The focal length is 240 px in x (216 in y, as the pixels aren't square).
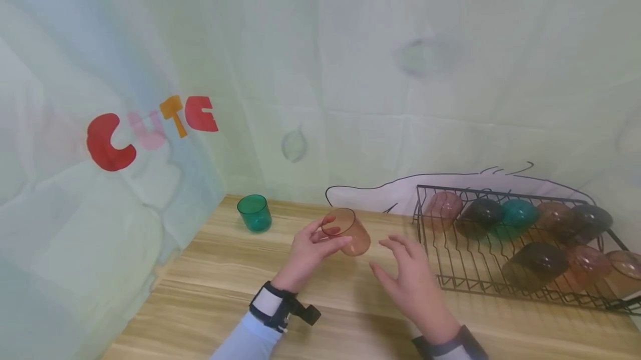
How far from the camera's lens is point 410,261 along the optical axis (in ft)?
1.27

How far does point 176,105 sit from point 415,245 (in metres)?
0.57

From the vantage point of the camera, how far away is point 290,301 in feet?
1.28

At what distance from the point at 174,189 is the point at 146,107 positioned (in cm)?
19.5

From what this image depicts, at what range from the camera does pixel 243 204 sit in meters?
0.61

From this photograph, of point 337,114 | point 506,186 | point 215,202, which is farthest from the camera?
point 215,202

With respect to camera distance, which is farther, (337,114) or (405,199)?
(405,199)

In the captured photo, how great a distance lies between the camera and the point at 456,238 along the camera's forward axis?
59.8cm

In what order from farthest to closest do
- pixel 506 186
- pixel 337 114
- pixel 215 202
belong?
pixel 215 202, pixel 506 186, pixel 337 114

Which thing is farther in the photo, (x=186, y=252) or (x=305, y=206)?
(x=305, y=206)

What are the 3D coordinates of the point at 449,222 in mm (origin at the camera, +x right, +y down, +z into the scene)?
(305, 120, 628)

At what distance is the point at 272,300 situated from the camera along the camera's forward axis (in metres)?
0.38

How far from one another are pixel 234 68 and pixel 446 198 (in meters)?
0.58

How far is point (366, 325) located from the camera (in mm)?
494

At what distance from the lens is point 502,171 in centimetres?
56.8

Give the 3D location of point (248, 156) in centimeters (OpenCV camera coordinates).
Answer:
(-21.4, -7.1, 64.5)

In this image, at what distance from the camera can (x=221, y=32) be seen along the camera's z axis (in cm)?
44.1

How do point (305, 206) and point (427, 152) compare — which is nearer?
point (427, 152)

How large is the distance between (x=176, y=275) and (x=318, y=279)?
0.33 m

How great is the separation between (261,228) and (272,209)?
0.12m

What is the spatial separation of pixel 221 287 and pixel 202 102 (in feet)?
1.52

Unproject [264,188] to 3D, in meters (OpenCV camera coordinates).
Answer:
(-0.192, 0.027, 0.716)

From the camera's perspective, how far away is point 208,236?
2.113ft
